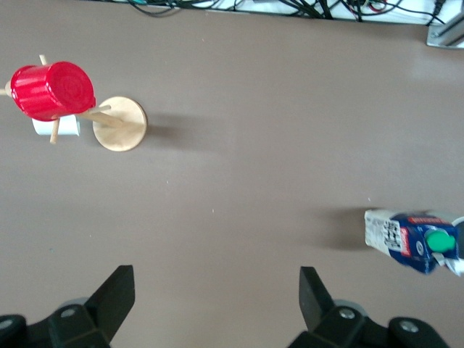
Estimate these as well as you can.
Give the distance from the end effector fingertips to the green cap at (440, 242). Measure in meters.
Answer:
0.393 m away.
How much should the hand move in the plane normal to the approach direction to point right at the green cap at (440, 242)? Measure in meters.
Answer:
Move the gripper 0.309 m to the right and 0.053 m down.
